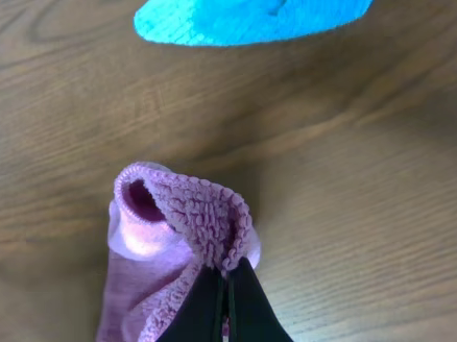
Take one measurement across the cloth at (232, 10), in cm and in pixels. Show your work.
Physical span ≈ 21.4 cm
Endpoints: (139, 10), (366, 10)
Apparent span = 366 − 139 = 227 px
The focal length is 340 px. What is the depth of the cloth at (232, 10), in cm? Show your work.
Depth = focal length × physical span ÷ apparent span = 340 × 21.4 ÷ 227 = 32.1 cm
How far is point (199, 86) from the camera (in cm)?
33.7
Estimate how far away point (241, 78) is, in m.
0.328
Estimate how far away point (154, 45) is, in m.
0.356
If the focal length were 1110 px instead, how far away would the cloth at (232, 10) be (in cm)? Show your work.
Depth = focal length × physical span ÷ apparent span = 1110 × 21.4 ÷ 227 = 104.6 cm
